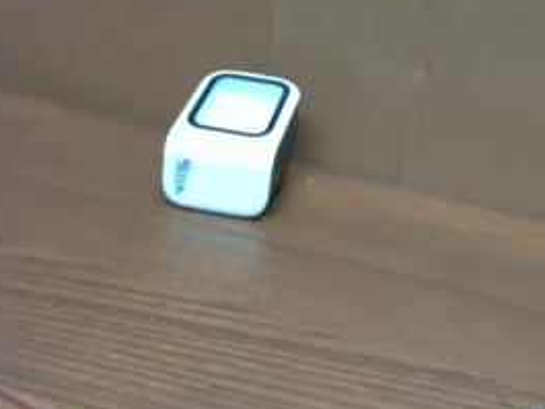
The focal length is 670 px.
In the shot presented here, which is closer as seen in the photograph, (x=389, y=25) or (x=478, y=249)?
(x=478, y=249)

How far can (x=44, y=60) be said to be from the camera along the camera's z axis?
0.80 m

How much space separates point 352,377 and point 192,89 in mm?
417

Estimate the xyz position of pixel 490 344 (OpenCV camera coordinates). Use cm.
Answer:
(14.1, 9.1, 41.5)

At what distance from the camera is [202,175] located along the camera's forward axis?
55.6 cm

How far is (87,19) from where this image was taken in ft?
2.46

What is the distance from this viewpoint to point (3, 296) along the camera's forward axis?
451 mm

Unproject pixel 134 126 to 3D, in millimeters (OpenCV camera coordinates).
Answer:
(-140, -82, 746)

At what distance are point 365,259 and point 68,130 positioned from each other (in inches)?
14.24

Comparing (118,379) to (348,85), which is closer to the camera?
(118,379)

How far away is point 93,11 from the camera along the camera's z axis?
0.74 meters

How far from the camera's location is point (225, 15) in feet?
2.20

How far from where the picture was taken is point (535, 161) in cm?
57.3

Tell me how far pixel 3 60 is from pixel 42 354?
1.699 ft

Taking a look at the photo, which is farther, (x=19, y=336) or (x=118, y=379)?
(x=19, y=336)

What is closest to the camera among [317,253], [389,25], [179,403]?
[179,403]

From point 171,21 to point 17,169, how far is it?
20.6 centimetres

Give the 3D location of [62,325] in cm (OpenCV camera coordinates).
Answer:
(-12.0, 7.2, 42.5)

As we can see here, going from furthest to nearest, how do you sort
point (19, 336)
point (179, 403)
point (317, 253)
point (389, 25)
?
1. point (389, 25)
2. point (317, 253)
3. point (19, 336)
4. point (179, 403)

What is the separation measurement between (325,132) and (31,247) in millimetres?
287

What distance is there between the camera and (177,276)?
0.48 metres

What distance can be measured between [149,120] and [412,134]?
295mm

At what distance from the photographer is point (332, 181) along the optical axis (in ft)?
2.10
